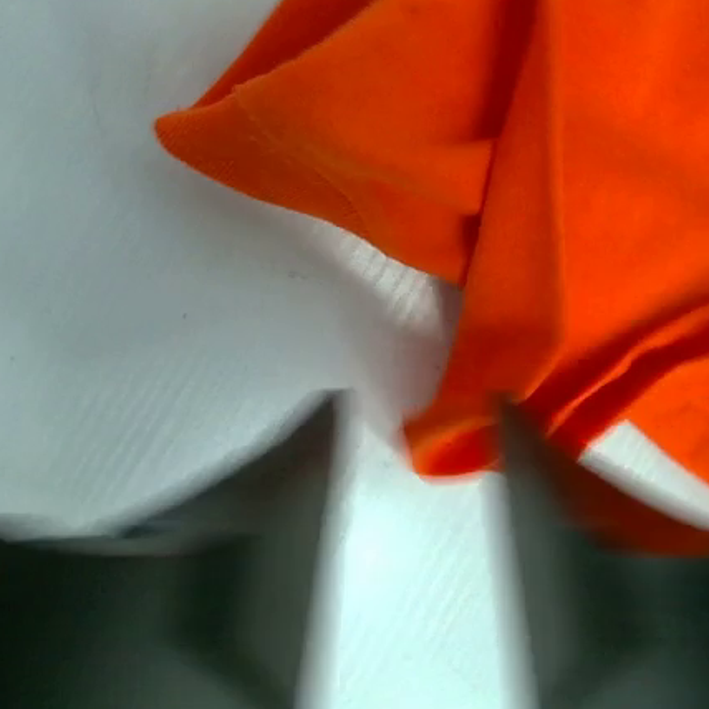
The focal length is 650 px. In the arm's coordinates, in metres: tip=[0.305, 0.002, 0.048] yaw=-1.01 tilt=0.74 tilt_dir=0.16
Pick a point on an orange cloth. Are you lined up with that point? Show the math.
Orange cloth: pixel (660, 136)
Spot straight below the gripper: (368, 359)
Gap right in the picture ≈ 0.079 m
Gap up in the picture ≈ 0.062 m
Picture right, in the arm's axes = (cos(yaw), sin(yaw)) = (cos(-1.01), sin(-1.01)) = (0.532, -0.847)
Picture up, in the arm's axes = (-sin(yaw), cos(yaw)) = (0.847, 0.532)
Move = gap right × picture right + gap up × picture up = 0.079 × (0.532, -0.847) + 0.062 × (0.847, 0.532) = (0.095, -0.034) m
New position = tip + move = (0.305, 0.002) + (0.095, -0.034) = (0.400, -0.032) m
Length of the move = √(0.095² + (-0.034)²) = 0.101 m
Lined up (within 0.02 m)? 0.101 ≥ 0.02, so no
